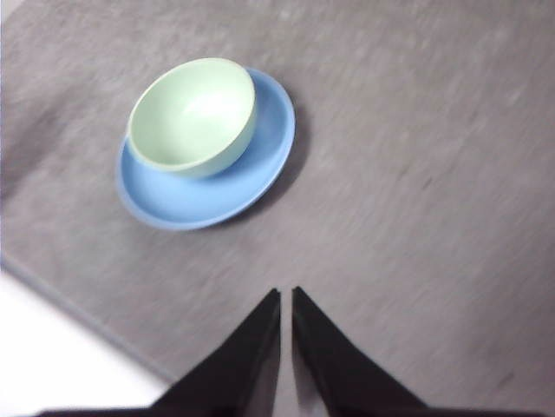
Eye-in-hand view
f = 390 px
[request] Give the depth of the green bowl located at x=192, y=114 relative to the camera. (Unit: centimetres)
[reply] ~44.5 cm
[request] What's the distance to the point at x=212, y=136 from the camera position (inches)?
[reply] ~17.2 in
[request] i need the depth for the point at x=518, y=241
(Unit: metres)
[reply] ~0.320 m
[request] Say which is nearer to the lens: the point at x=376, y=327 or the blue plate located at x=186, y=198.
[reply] the point at x=376, y=327
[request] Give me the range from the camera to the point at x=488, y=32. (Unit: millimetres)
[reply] ~419 mm
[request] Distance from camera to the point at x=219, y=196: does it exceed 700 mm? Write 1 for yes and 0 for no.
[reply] 0
